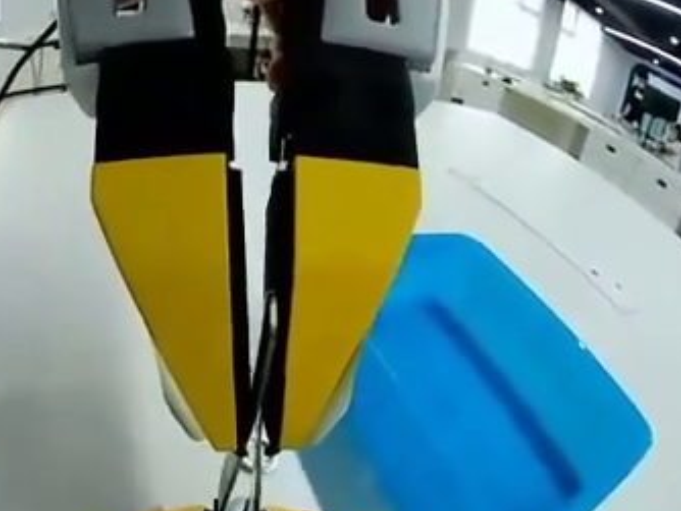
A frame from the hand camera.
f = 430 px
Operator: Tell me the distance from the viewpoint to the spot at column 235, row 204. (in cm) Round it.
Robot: 6 centimeters.
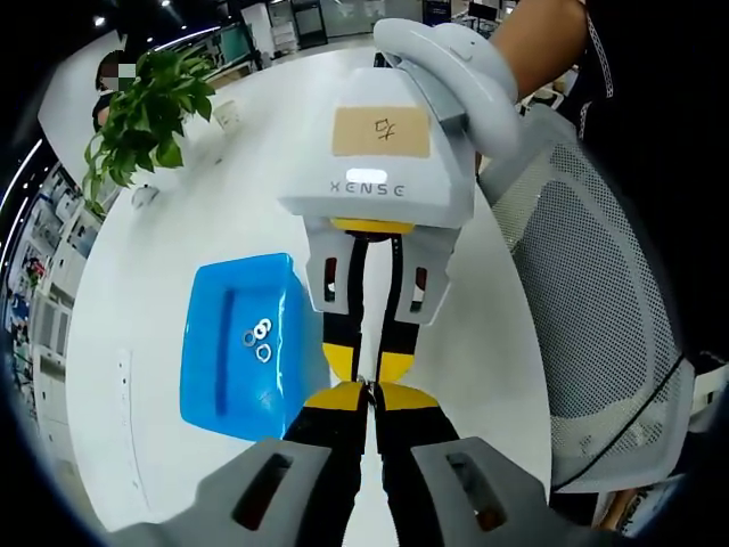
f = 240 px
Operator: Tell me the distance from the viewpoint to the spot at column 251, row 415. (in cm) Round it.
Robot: 19 centimeters.
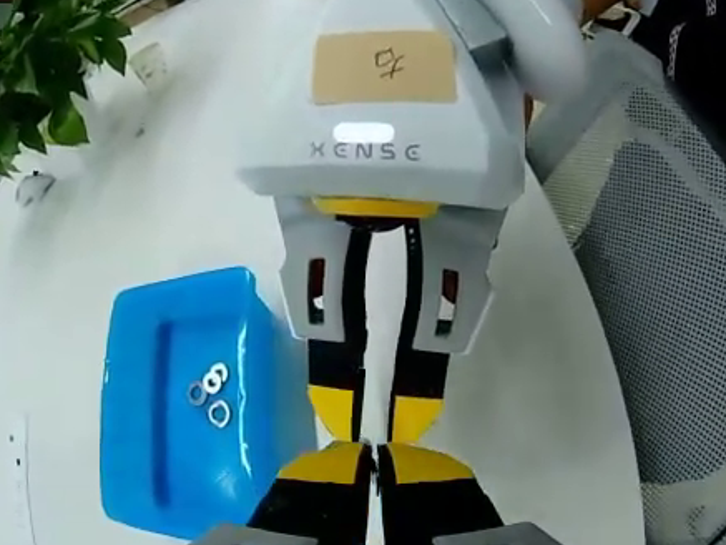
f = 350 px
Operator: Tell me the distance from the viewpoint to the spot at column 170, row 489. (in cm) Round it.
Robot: 19 centimeters.
